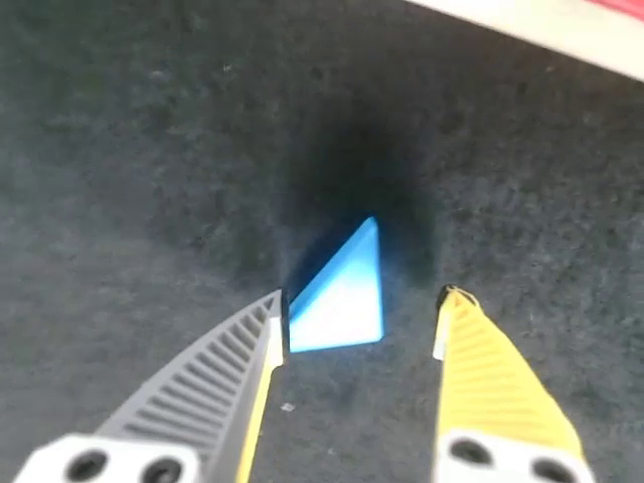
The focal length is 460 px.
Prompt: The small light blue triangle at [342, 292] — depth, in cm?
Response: 12.8 cm from the camera.

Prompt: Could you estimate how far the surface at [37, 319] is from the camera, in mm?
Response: It's about 144 mm away.

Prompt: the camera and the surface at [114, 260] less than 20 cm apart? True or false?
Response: True.

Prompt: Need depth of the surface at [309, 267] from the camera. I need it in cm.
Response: 13.7 cm or so.

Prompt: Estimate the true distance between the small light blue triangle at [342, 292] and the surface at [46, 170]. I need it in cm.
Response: It's about 8.9 cm.

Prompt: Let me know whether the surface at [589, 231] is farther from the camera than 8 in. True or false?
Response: False.

